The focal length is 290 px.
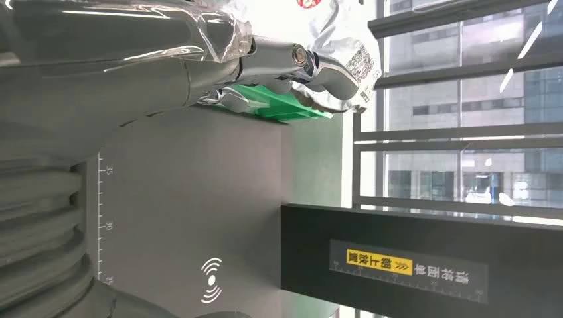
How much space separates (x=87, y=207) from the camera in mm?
211

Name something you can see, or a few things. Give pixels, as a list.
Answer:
- scan plate (192, 192)

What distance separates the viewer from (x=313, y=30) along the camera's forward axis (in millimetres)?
254
